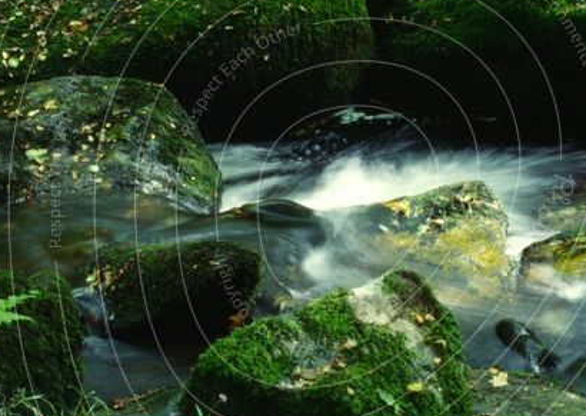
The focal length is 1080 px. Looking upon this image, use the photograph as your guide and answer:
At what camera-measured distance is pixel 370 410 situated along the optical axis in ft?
13.1

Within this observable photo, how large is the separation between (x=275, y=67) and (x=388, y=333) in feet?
12.6

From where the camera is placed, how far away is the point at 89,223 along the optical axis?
6361 mm

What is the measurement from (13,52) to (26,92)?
915mm

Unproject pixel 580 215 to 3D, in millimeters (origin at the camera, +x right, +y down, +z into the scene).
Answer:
(1817, 45, 6727)

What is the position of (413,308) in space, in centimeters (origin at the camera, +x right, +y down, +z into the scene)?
(50, 41, 440)

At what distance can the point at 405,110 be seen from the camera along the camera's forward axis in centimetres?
790

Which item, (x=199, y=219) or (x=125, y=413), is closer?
(x=125, y=413)

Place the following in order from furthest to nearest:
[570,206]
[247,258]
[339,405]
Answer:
[570,206] > [247,258] > [339,405]

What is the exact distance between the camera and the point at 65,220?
6.37m

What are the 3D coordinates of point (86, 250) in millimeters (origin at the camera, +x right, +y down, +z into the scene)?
(-1158, 242, 6125)

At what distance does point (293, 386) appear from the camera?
404 cm

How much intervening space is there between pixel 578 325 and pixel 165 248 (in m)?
2.20

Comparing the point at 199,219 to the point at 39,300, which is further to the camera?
the point at 199,219

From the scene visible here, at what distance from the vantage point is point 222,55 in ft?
24.9

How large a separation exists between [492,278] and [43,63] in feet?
11.8

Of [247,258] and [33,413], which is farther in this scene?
[247,258]

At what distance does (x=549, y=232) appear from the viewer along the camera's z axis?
652 cm

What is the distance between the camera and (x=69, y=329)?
470cm

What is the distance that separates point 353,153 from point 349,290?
3147 millimetres

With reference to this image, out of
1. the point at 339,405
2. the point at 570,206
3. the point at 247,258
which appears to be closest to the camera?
the point at 339,405

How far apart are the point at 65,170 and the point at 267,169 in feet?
4.60

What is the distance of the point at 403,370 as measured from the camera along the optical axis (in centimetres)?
414
